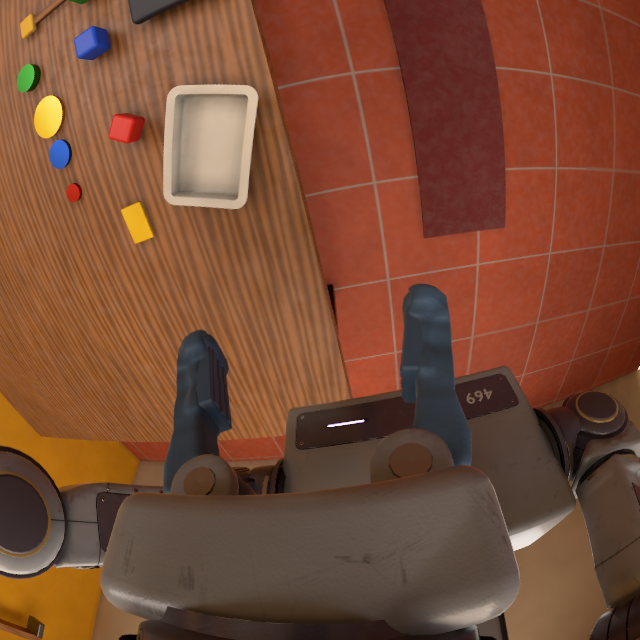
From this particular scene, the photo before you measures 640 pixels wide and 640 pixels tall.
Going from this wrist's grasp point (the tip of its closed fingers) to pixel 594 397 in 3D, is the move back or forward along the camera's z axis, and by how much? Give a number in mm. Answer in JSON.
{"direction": "forward", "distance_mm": 137}

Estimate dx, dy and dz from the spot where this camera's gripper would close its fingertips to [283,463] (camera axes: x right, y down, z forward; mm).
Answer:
(-37, 158, 204)

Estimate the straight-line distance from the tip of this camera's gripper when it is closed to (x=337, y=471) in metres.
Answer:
0.24

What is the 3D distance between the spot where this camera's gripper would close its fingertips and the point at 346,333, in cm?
164.6

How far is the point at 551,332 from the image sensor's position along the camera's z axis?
1.78 m

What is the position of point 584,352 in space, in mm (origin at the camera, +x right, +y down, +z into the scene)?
(2143, 263, 1909)

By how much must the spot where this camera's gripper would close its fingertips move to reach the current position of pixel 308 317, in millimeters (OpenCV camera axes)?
(-22, -9, 599)

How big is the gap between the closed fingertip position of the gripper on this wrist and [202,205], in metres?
0.50

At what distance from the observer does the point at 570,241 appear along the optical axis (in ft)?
4.57

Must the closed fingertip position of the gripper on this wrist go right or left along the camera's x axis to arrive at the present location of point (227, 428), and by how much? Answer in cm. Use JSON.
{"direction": "left", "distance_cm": 2.7}

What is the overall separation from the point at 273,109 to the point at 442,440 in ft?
1.89

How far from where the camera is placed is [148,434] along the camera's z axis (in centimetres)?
103.2

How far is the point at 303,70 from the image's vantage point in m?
0.99

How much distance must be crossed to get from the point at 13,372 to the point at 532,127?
8.518ft

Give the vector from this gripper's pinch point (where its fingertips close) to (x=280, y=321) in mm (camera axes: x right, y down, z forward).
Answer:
(-88, 0, 605)

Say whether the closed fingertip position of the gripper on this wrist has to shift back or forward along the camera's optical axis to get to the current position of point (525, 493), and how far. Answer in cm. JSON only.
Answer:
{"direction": "forward", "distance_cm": 9.8}

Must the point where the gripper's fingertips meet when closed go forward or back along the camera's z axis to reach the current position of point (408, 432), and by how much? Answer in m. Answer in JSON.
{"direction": "back", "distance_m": 0.057}

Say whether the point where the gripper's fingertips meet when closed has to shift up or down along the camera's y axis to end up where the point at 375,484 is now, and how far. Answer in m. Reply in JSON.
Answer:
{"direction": "down", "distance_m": 0.023}

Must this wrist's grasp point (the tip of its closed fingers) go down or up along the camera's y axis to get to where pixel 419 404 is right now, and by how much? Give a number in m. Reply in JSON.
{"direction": "down", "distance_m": 0.018}

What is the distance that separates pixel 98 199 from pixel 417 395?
29.22 inches
